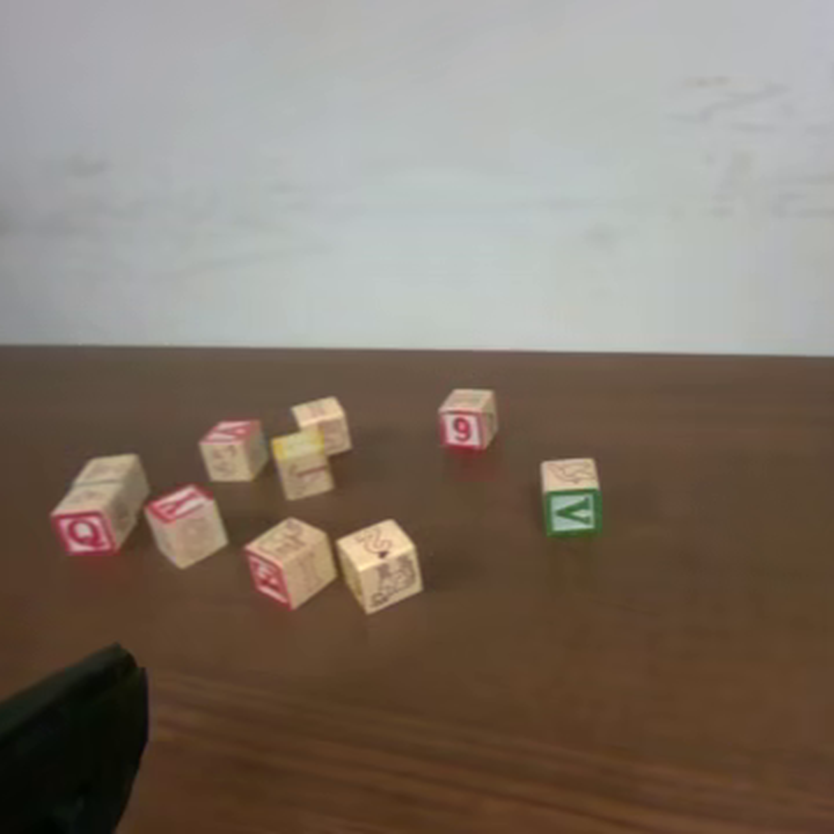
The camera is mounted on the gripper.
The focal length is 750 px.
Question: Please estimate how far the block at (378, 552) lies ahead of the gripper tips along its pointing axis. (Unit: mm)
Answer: Around 232mm forward.

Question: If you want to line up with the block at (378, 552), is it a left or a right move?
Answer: For the block at (378, 552), it's left.

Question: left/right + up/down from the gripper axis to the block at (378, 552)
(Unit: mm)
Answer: Shift 62mm left and 141mm down.

